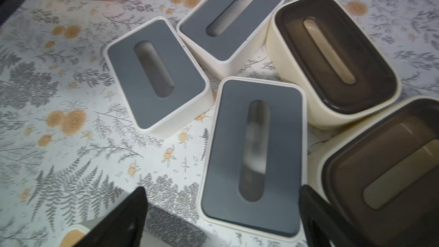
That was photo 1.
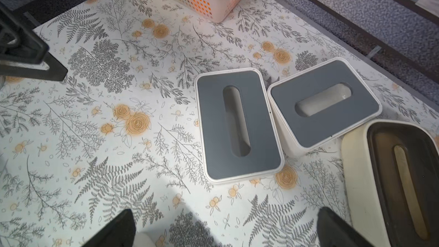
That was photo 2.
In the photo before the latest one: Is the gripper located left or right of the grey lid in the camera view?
right
